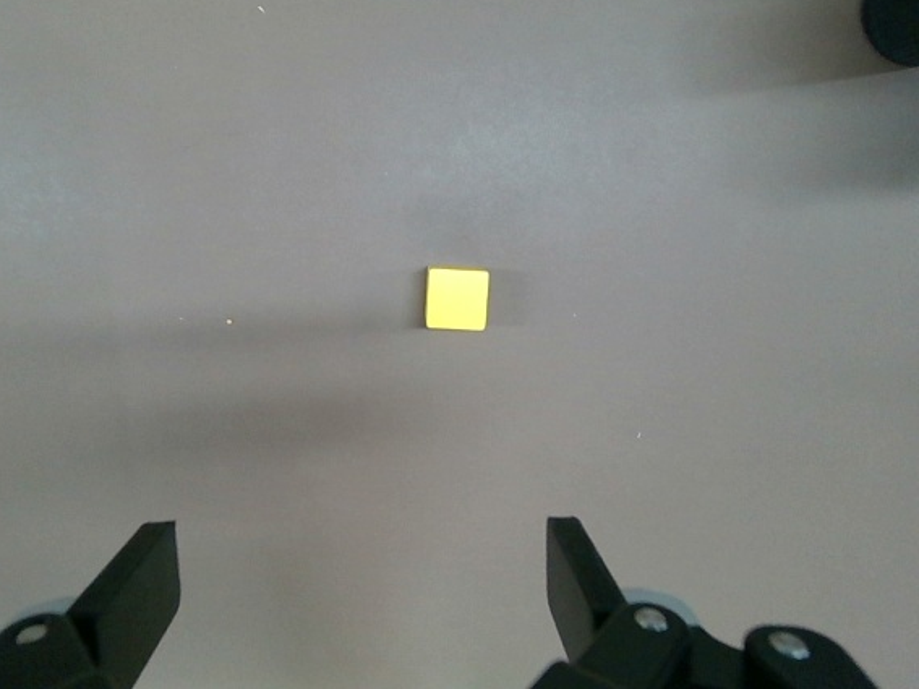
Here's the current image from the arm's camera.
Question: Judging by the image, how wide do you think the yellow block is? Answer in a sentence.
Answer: I'd put it at 49 millimeters.

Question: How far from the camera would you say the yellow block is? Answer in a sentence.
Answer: The yellow block sits about 517 millimeters away.

